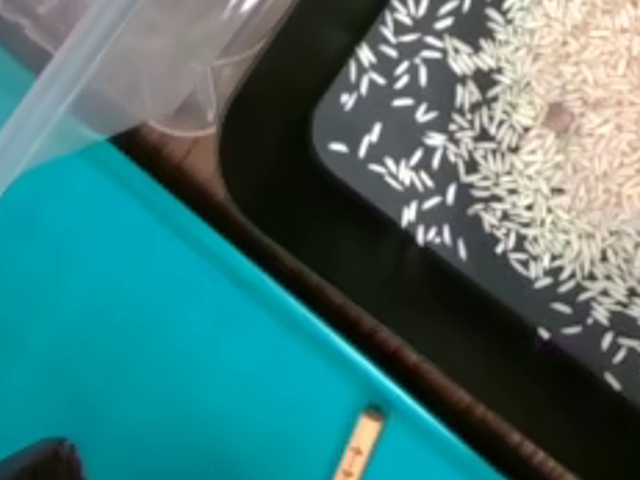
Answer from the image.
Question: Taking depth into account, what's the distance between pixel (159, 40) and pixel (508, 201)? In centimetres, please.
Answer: It's about 10.6 centimetres.

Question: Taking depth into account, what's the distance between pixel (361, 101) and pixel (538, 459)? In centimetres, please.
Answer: It's about 12.0 centimetres.

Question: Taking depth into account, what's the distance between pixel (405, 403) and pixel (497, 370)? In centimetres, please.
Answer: It's about 2.8 centimetres.

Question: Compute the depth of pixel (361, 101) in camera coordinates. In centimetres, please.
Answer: It's 26.4 centimetres away.

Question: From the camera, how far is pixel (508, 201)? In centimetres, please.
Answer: Pixel (508, 201) sits about 25.6 centimetres away.

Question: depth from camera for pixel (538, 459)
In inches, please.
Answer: The depth is 10.7 inches.

